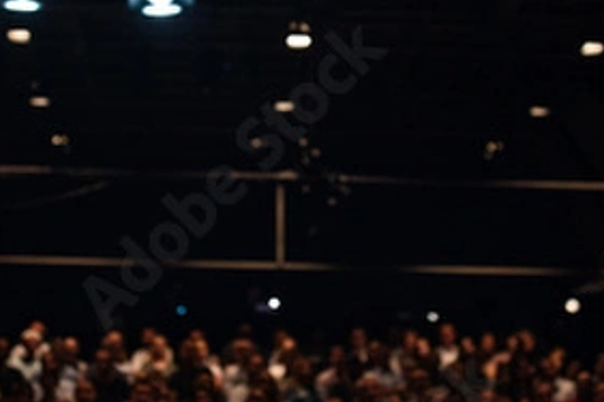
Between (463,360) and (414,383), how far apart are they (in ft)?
3.99

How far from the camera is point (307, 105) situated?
12.0 m

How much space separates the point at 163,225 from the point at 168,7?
657cm

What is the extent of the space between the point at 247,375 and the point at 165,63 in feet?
12.5

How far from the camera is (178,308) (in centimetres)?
1329

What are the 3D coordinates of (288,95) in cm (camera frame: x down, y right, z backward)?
(-104, -14, -1175)

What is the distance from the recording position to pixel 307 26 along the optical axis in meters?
9.03

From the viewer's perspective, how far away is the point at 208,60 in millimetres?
10252

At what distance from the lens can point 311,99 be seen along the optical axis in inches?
464

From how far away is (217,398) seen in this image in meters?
7.52

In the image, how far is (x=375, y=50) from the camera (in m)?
10.5

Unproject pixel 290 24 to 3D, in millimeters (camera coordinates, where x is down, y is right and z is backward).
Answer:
(-1389, -93, -9371)

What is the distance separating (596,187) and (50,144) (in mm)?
6798

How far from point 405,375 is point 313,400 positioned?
850mm

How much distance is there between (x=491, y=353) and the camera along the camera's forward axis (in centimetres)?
964

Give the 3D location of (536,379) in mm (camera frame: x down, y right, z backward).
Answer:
(1280, 1678, -8628)
